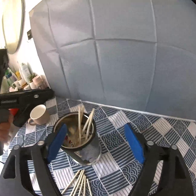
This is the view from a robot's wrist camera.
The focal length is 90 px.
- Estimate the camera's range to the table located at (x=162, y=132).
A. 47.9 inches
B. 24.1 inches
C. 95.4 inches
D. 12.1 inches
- D
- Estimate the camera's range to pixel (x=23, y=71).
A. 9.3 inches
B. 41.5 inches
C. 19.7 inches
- C
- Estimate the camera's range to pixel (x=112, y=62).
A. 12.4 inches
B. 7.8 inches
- A
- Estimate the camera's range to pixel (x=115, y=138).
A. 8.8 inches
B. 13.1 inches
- B
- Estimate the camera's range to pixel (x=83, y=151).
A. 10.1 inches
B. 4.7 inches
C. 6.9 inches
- C
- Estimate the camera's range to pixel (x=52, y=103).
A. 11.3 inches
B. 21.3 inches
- B
